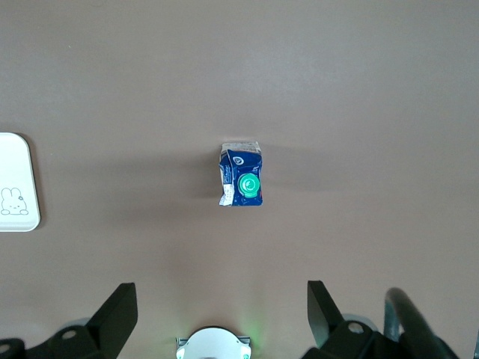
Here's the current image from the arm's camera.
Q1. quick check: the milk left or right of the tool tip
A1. right

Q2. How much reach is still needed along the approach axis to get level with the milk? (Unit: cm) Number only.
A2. 27.1

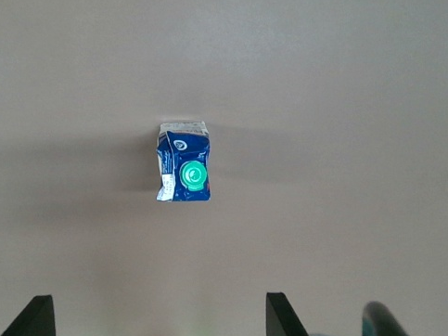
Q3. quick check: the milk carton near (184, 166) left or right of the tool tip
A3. right

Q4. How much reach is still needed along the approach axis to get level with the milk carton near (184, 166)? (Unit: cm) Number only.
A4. 27.2

